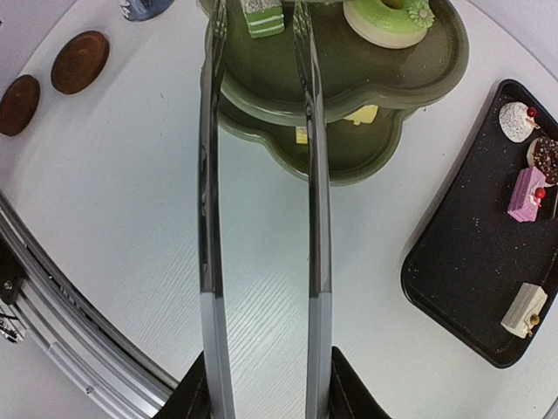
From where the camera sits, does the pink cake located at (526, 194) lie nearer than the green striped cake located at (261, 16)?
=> no
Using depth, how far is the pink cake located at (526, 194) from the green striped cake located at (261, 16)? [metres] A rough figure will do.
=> It comes to 0.35 m.
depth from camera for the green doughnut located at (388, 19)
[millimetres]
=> 169 mm or so.
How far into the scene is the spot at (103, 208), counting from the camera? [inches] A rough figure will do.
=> Estimated at 13 in.
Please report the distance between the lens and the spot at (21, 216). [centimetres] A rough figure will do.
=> 35 cm or so.
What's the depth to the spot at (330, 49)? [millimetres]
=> Looks like 201 mm.
